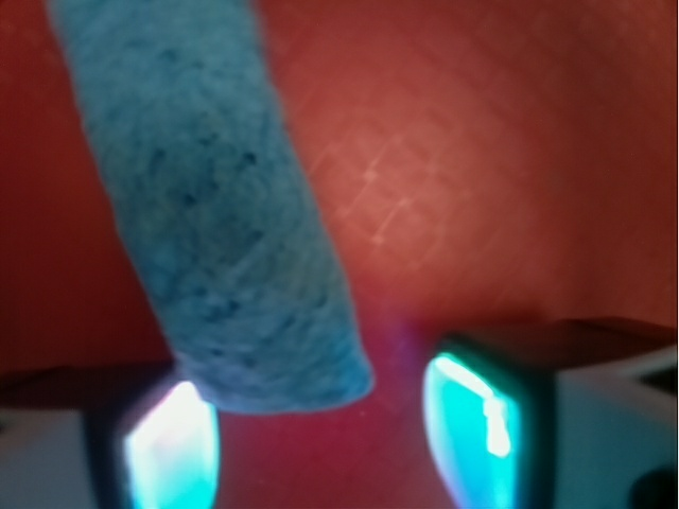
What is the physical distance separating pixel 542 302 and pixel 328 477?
6.3cm

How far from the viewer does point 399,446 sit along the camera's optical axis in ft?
0.26

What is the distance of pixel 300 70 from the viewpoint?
6.9cm

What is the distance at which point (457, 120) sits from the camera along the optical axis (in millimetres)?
72

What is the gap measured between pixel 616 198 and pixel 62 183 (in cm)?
12.1

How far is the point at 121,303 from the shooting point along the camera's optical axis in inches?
2.77

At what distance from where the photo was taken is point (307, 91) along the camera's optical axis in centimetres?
7.0

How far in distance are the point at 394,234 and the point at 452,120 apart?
0.088 ft

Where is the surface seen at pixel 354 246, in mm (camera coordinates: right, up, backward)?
(7, 3, -73)

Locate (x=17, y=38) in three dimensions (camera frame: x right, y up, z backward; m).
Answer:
(-0.064, 0.046, -0.064)

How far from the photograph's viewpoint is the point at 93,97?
6.5cm

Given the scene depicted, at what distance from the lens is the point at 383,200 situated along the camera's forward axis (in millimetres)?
73

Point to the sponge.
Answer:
(212, 212)

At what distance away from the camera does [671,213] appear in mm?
76

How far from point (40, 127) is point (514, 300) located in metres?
0.11
